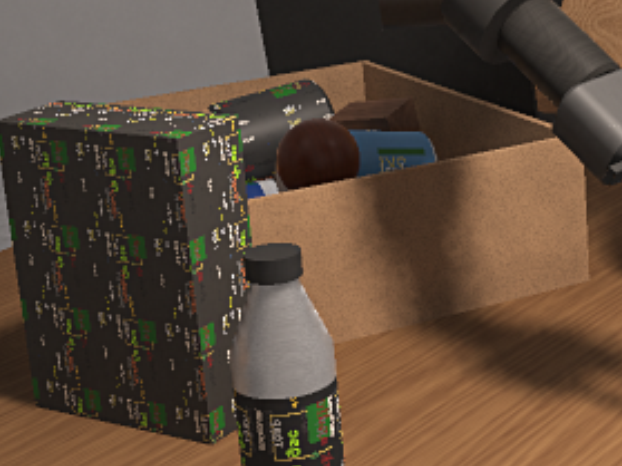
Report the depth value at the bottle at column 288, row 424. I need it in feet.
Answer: 2.7
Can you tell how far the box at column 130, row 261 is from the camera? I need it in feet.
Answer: 3.4
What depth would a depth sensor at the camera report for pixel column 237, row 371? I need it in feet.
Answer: 2.7
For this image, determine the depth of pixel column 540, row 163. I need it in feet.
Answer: 4.0
